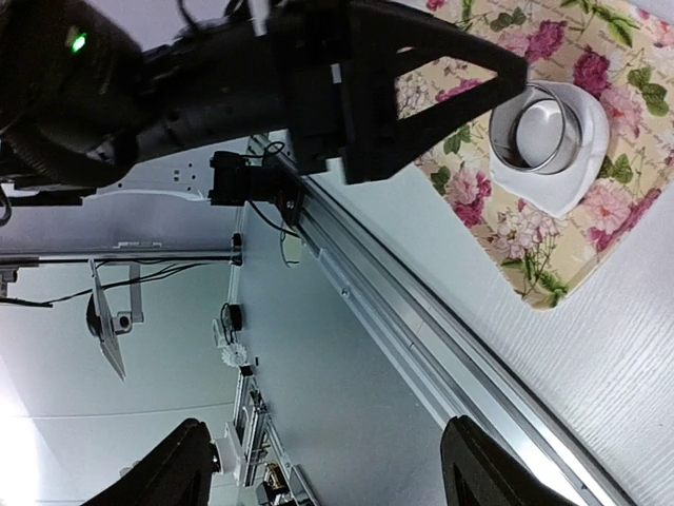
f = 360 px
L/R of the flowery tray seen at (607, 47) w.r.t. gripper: right
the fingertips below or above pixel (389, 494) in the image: above
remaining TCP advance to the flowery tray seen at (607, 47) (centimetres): 14.7
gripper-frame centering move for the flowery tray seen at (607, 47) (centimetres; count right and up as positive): [18.3, 13.7]
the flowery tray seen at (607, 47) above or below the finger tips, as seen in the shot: above
